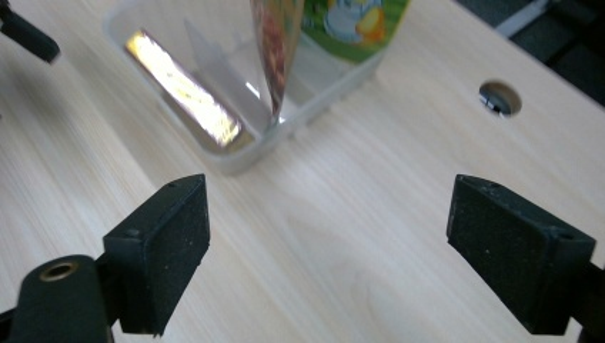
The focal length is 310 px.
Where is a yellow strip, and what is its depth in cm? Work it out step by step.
Location: (181, 86)
Opposite edges: (172, 98), (192, 79)
Apparent size = sqrt((192 - 172)**2 + (98 - 79)**2) = 28 px
Actual size ~ 2.1 cm
Depth = focal length * actual size / apparent size = 310 * 2.1 / 28 = 23.2 cm
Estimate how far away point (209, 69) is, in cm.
31.3
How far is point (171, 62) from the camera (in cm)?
24.4
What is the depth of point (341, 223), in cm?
27.7
